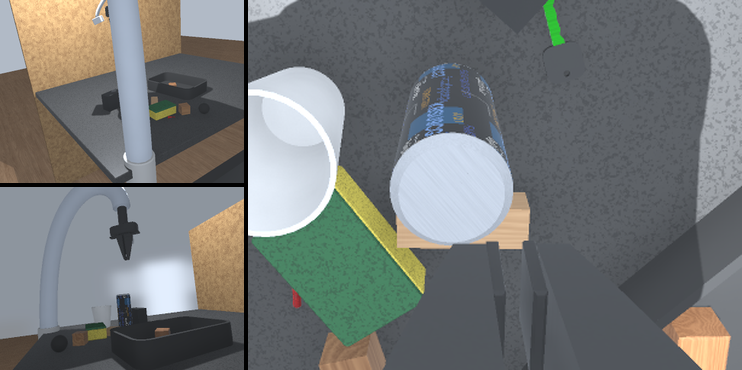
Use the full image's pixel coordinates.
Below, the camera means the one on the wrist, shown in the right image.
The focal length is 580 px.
From the end effector fingertips to the cup it is 28.6 cm.
The lateral move that lines the hand up with the can is 0.9 cm left.
Comparing the block @ (702, 339) with the key, the fingertips are nearer to the key.
Before approaching the cube @ (351, 365), the arm must first move 7.5 cm left and 23.4 cm down.
